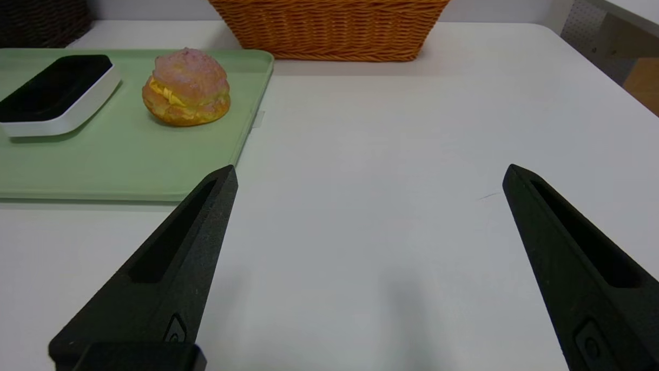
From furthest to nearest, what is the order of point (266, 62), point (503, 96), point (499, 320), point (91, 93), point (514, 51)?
point (514, 51) → point (266, 62) → point (503, 96) → point (91, 93) → point (499, 320)

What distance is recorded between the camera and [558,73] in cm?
42.6

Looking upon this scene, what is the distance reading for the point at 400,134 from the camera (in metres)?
0.330

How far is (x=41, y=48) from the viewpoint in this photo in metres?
0.462

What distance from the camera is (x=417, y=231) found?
0.788ft

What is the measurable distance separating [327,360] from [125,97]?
1.169 ft

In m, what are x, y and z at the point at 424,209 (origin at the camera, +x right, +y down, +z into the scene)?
(0.070, 0.018, 0.256)

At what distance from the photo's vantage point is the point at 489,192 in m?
0.268

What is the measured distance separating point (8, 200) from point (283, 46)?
1.041 ft

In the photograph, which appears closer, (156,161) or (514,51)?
(156,161)

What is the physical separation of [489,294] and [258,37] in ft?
1.276

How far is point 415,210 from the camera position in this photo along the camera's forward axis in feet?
0.838

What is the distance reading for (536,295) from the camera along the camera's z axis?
0.662 ft

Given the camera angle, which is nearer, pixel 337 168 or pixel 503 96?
pixel 337 168

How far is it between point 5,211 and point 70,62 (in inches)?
7.72

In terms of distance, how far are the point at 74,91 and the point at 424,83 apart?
14.15 inches

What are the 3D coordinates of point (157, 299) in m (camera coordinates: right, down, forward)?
(-0.033, 0.022, 0.068)

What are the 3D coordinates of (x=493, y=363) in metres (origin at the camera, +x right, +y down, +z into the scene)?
(0.083, 0.091, 0.174)

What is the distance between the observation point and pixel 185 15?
59.2cm

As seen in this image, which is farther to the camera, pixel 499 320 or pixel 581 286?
pixel 499 320

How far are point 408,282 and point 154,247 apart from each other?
0.532ft

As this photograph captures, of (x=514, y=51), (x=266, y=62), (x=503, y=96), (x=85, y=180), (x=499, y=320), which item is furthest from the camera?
(x=514, y=51)

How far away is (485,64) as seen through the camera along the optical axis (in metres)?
0.446
